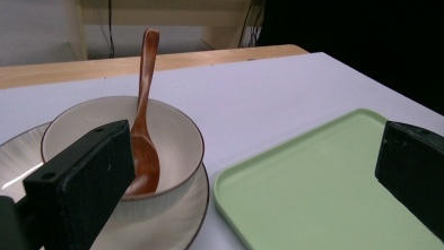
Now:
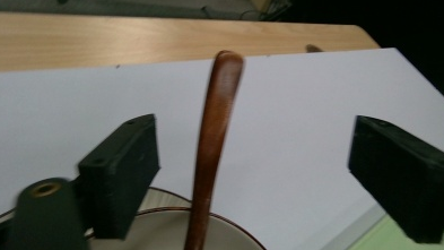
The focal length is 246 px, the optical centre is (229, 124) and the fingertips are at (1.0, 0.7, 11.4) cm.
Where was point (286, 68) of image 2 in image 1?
[227, 70]
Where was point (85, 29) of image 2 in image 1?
[83, 67]
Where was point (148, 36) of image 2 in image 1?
[126, 66]
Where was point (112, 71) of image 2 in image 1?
[101, 80]
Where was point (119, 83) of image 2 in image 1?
[106, 85]
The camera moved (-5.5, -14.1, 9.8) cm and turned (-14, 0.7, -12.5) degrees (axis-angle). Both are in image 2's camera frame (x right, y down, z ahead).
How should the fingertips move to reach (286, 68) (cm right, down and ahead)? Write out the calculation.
Match in image 1: (227, 70)
Lens distortion: small
Corrected for the turn = (227, 70) rotated by (14, -0.7, 12.5) degrees = (243, 3)
Disparity in y = 3 - 68 = -65 px
Pixels from centre = 3 - 124 = -121 px
Depth = (focal length * move down - pixels from centre * move ahead) / disparity = (246 * (-14.1) - (-121) * 9.8) / (-65) = (-3468.6 - (-1185.8)) / (-65) = -2282.8 / (-65) = 35.1 cm
Right of the camera = (x - centre x) * depth / focal length = (286 - 229) * 35.1 / 246 = 8.1 cm
Down from the camera = (y - centre y) * depth / focal length = (68 - 124) * 35.1 / 246 = -8.0 cm
Offset = (right, down, depth) - fingertips = (8.1, -8.0, 35.1) - (1.0, 0.7, 11.4) = (7.1, -8.7, 23.7) cm
Is that point where the fingertips would close? no
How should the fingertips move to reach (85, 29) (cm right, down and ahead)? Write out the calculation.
Match in image 1: (83, 67)
Lens distortion: small
Corrected for the turn = (83, 67) rotated by (14, -0.7, 12.5) degrees = (87, -38)
Disparity in y = -38 - 29 = -67 px
Pixels from centre = -38 - 124 = -162 px
Depth = (focal length * move down - pixels from centre * move ahead) / disparity = (246 * (-14.1) - (-162) * 9.8) / (-67) = (-3468.6 - (-1587.6)) / (-67) = -1881 / (-67) = 28.1 cm
Right of the camera ≈ -16.7 cm
Down from the camera ≈ -10.9 cm
Offset = (right, down, depth) - fingertips = (-16.7, -10.9, 28.1) - (1.0, 0.7, 11.4) = (-17.7, -11.6, 16.7) cm
Is that point where the fingertips would close? no
